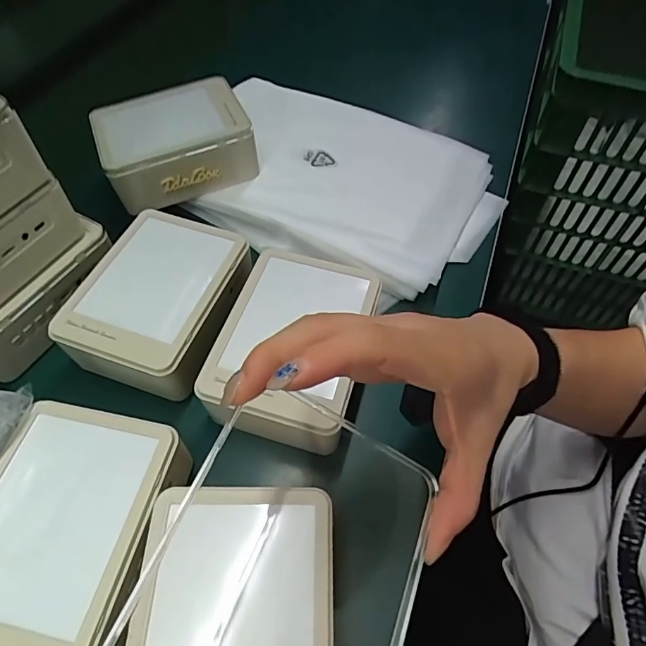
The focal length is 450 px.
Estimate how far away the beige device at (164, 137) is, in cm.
45.5
